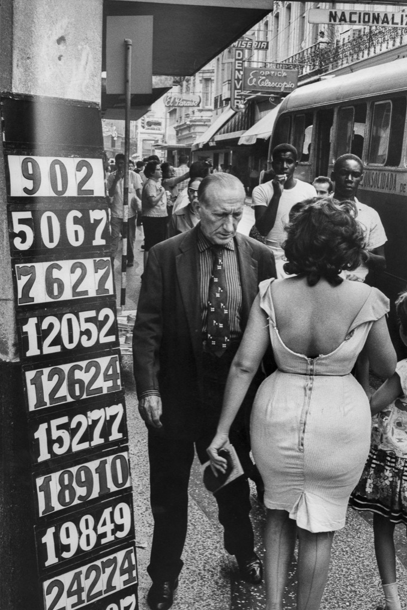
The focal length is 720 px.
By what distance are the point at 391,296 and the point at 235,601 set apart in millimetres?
6136

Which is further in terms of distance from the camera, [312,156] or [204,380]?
[312,156]

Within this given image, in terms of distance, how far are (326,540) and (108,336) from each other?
1.10 m

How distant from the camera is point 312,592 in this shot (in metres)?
2.62

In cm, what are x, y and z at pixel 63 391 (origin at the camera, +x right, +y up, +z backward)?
(-50, -31, -256)

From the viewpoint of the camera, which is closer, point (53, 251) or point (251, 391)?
point (53, 251)

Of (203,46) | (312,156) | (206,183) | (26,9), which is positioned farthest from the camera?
(312,156)

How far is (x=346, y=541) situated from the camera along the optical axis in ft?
12.3

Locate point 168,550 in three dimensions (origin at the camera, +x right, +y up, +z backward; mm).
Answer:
(-155, -1086, -3168)

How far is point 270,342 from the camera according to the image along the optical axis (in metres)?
2.72

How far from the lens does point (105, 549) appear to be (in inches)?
107

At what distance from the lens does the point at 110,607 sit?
2757 mm

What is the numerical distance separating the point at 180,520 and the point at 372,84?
7.95m

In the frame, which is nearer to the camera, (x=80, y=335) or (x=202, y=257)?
(x=80, y=335)

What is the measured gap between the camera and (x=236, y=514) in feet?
10.8

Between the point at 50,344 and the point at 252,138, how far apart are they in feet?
73.7

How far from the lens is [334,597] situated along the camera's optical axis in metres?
3.23

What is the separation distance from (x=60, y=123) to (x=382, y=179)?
25.0ft

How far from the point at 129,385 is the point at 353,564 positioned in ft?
10.3

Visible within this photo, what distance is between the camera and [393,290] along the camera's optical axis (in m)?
8.74

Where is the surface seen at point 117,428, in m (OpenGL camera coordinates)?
(-0.33, -0.47, -2.74)

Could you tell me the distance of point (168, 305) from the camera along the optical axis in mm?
3037

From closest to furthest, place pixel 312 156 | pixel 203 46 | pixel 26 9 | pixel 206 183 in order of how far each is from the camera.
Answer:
pixel 26 9 → pixel 206 183 → pixel 203 46 → pixel 312 156
